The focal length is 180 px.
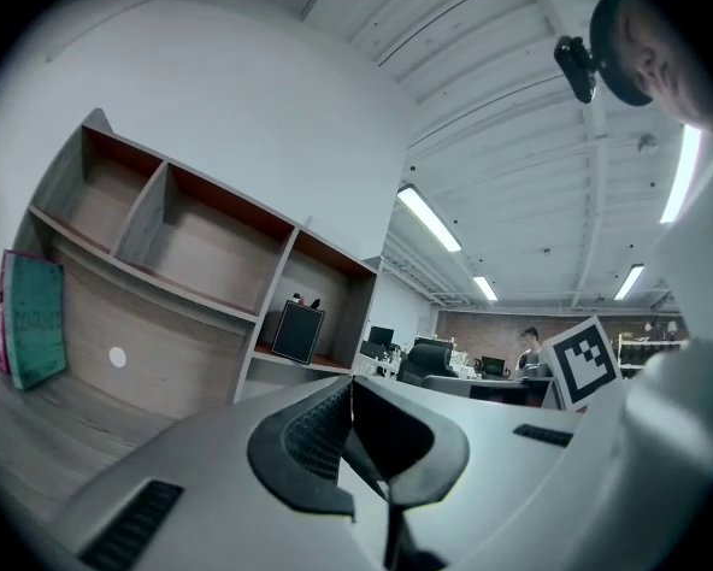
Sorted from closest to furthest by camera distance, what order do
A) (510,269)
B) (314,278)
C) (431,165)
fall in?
(314,278)
(431,165)
(510,269)

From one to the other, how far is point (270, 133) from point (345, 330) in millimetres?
663

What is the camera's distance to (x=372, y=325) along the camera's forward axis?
3.99 metres

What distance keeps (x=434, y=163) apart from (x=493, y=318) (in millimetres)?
4607

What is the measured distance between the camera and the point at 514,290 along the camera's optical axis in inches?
139.04

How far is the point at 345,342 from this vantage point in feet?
1.62

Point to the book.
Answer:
[33, 316]

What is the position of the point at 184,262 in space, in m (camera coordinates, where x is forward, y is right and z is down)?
(0.325, -0.399, -0.057)

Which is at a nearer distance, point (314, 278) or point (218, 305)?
point (218, 305)

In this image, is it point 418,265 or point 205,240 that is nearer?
point 205,240

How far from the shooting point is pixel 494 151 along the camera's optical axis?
1.25m

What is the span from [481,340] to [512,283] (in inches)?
75.12

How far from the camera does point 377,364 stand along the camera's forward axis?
283.7 cm

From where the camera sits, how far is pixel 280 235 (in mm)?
427

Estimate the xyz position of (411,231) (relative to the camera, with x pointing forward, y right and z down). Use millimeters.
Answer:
(2871, 900, -882)

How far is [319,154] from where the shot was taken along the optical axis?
0.55 meters

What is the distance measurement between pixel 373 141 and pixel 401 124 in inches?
16.55

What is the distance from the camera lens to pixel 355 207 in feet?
2.08
